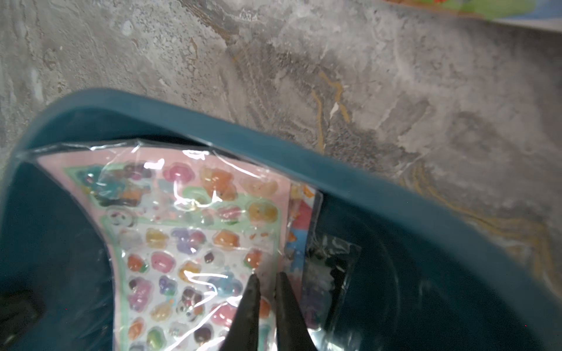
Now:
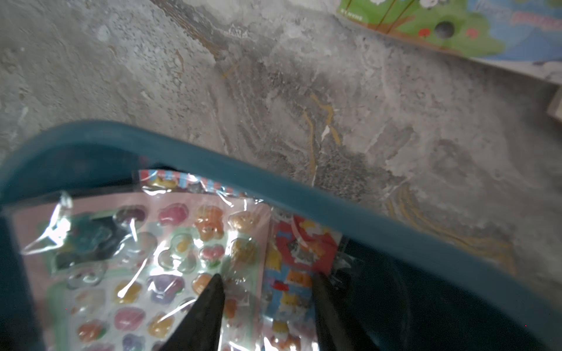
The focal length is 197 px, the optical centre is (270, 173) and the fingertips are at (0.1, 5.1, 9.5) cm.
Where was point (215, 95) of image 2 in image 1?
[226, 79]
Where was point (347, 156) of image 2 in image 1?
[356, 134]
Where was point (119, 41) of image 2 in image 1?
[141, 33]
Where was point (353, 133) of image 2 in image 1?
[363, 109]
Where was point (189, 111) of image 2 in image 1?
[201, 95]
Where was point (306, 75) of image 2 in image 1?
[315, 53]
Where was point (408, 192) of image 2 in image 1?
[423, 169]
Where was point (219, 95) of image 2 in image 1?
[229, 78]
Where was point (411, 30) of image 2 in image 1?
out of view
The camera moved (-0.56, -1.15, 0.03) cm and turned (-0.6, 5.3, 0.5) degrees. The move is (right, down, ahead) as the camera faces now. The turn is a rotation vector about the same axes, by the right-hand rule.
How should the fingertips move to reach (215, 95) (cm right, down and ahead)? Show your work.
In image 1: (226, 79)
Lens distortion: small
With the camera's turn undone = (226, 79) rotated by (0.6, -5.3, -0.5) degrees = (205, 74)
Parallax in y = 74 − 95 = -21 px
Pixels from centre = 74 − 173 = -99 px
Depth = (focal length × move down − pixels from centre × move ahead) / parallax = (197 × (-1.15) − (-99) × 0.03) / (-21) = (-226.55 − (-2.97)) / (-21) = -223.58 / (-21) = 10.6 cm
Right of the camera ≈ -3.0 cm
Down from the camera ≈ -3.9 cm
From the fingertips = (right, down, depth) − fingertips = (-3.0, -3.9, 10.6) − (0.1, 5.1, 9.5) = (-3.1, -9.0, 1.1) cm
Would the fingertips close on that exact spot? no
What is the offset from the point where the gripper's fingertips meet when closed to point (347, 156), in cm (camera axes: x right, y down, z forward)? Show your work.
In image 1: (356, 134)
Lens distortion: small
With the camera's turn undone = (356, 134) rotated by (0.6, -5.3, -0.5) degrees = (335, 133)
Parallax in y = 133 − 156 = -23 px
Pixels from centre = 133 − 173 = -40 px
Depth = (focal length × move down − pixels from centre × move ahead) / parallax = (197 × (-1.15) − (-40) × 0.03) / (-23) = (-226.55 − (-1.2)) / (-23) = -225.35 / (-23) = 9.8 cm
Right of the camera = (x − centre x) × depth / focal length = (347 − 270) × 9.8 / 197 = 3.8 cm
Down from the camera = (y − centre y) × depth / focal length = (156 − 173) × 9.8 / 197 = -0.8 cm
From the fingertips = (right, down, depth) − fingertips = (3.8, -0.8, 9.8) − (0.1, 5.1, 9.5) = (3.7, -5.9, 0.3) cm
Would the fingertips close on that exact spot? no
